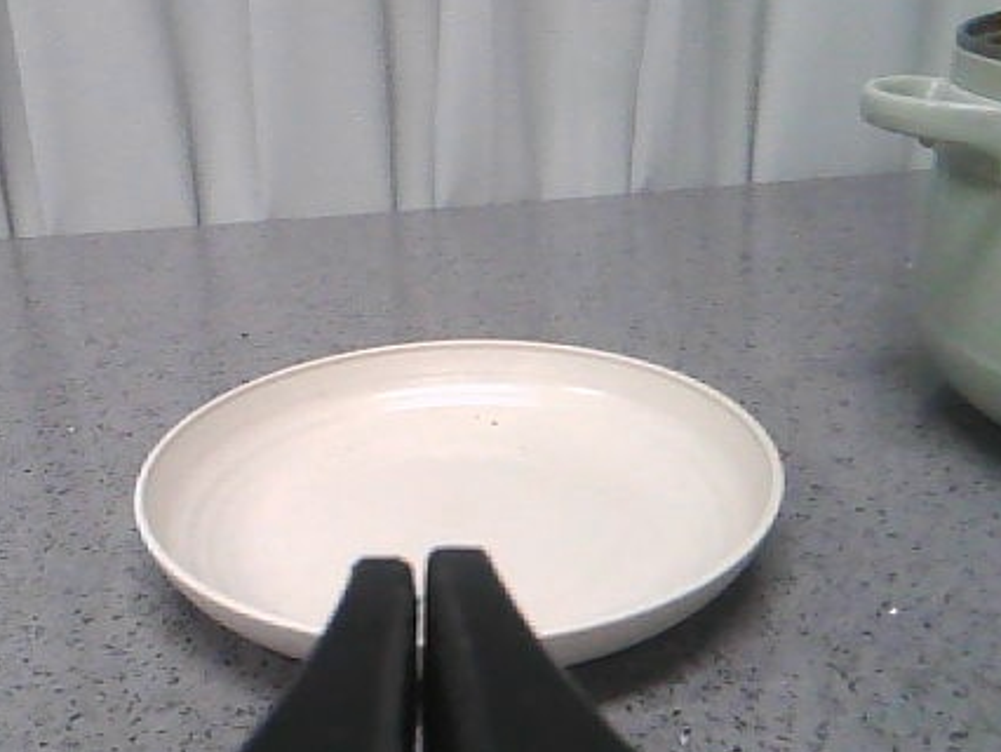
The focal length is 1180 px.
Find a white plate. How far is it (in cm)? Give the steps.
Pixel: (616, 487)
Opposite edges: (137, 492), (776, 509)
Span in pixels = sqrt((776 - 137)**2 + (509 - 492)**2) = 639 px
Physical span ~ 18.7 cm
Depth = focal length * physical span / span in pixels = 1180 * 18.7 / 639 = 34.5 cm
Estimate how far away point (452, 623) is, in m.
0.101
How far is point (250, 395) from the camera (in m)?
0.425
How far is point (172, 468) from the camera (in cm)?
38.0
